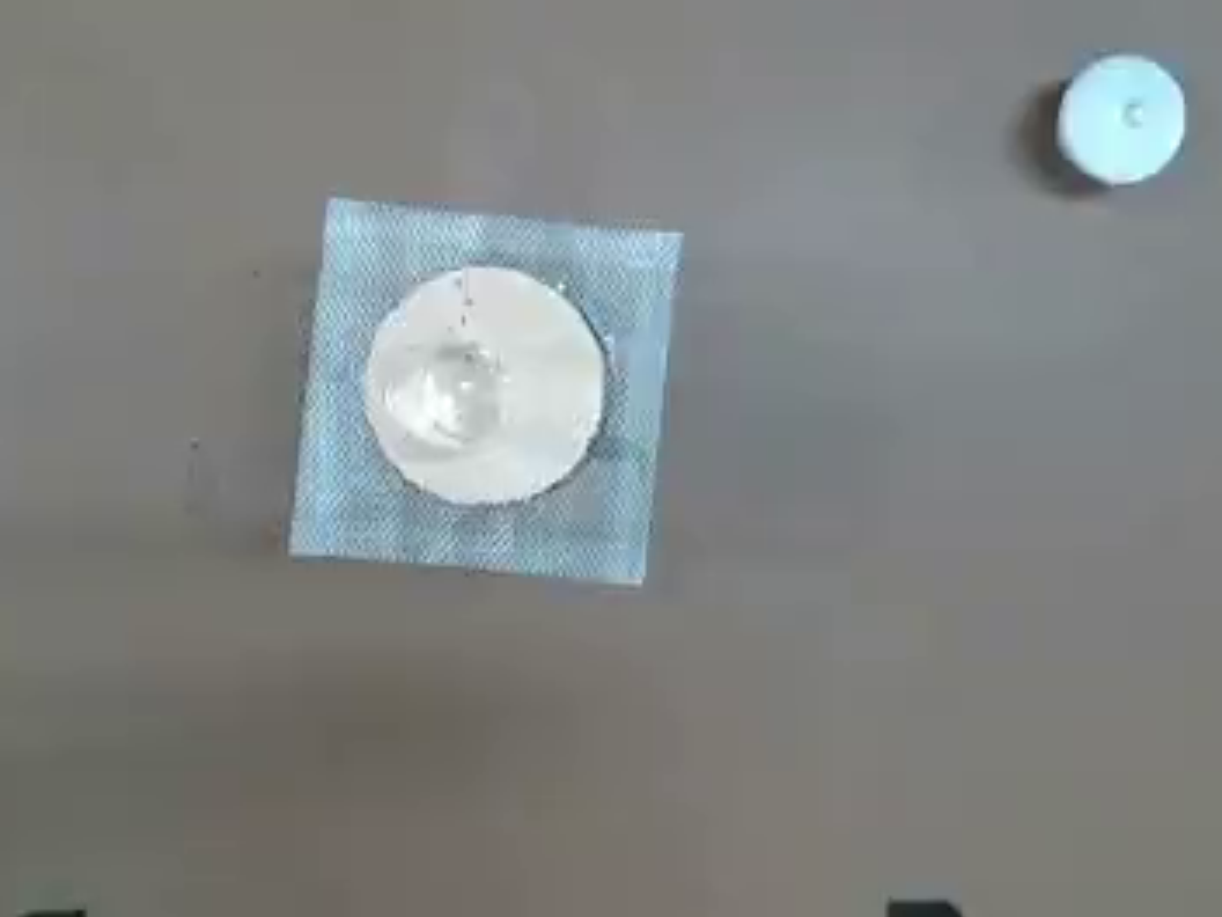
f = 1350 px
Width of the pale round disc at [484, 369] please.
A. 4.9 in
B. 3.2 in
B.

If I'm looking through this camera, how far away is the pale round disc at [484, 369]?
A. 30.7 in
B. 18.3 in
B.

